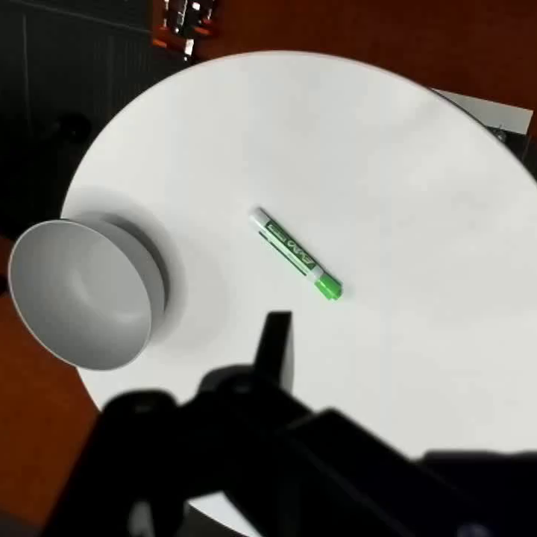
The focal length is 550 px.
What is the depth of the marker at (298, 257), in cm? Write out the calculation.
Physical size: about 12.0 cm
Edge pixels: (253, 214), (340, 296)
Size in the image = sqrt((340 - 253)^2 + (296 - 214)^2) = 120 px
Distance = focal length * physical size / size in the image = 550 * 12.0 / 120 = 55.0 cm
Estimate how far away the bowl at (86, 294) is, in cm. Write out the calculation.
Physical size: about 17.9 cm
Edge pixels: (10, 294), (165, 294)
Size in the image = 165 - 10 = 155 px
Distance = focal length * physical size / size in the image = 550 * 17.9 / 155 = 63.5 cm
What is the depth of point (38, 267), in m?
0.623
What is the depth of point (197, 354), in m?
0.642
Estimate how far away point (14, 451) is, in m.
2.065
